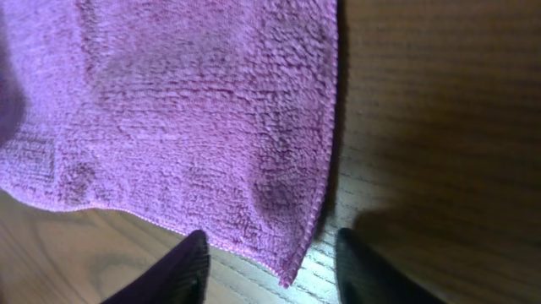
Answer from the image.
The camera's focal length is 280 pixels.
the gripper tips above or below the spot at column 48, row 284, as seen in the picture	Above
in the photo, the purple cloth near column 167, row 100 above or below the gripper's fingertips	Above
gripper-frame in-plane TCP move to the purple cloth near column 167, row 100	Left 43 mm and up 42 mm
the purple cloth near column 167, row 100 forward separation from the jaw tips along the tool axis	43 mm
